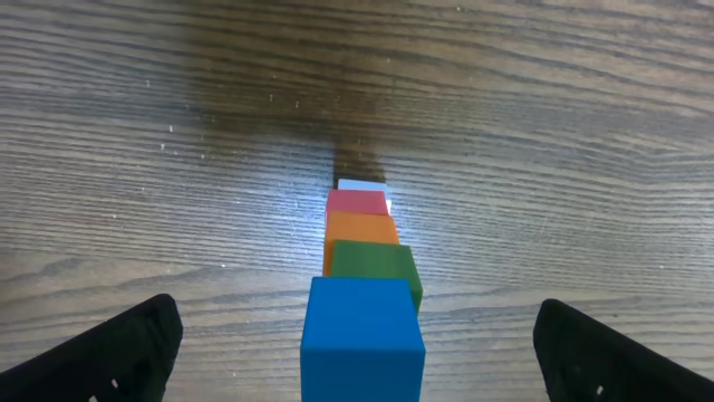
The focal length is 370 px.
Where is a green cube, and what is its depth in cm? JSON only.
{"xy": [363, 260], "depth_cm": 11.6}
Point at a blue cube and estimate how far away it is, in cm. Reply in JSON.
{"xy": [363, 352], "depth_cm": 8.2}
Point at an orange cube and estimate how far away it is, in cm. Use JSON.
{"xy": [350, 227], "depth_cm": 13.2}
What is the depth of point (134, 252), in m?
0.208
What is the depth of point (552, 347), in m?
0.083
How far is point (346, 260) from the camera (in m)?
0.116
